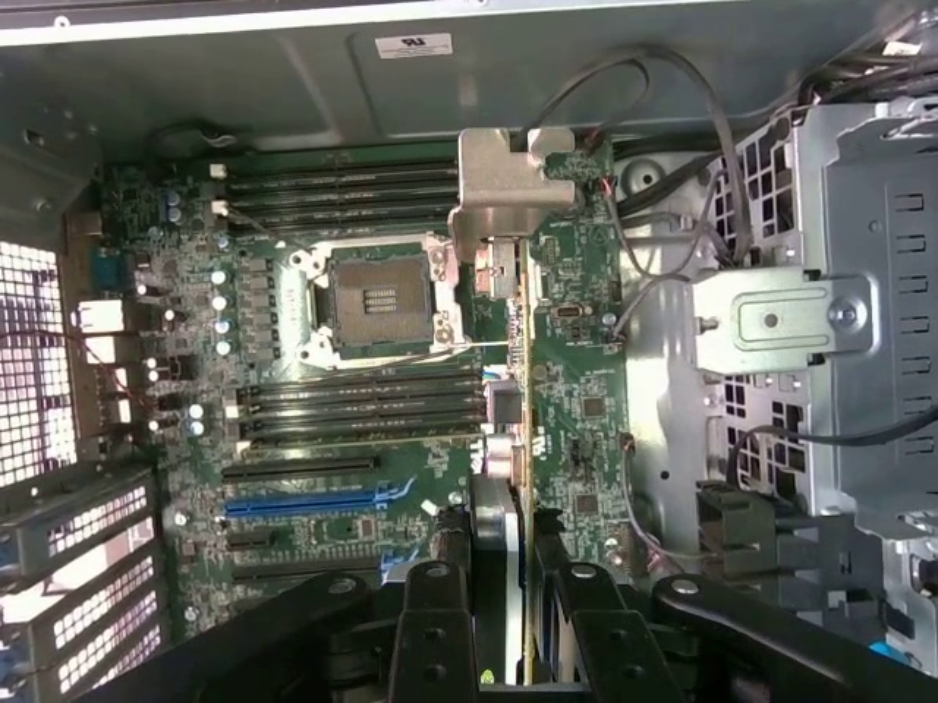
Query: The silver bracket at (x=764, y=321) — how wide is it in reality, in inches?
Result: roughly 1.9 in
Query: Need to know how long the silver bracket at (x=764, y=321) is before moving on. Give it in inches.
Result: roughly 3.3 in
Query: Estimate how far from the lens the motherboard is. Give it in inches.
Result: roughly 13.4 in
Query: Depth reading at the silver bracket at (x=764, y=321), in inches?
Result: roughly 10.5 in
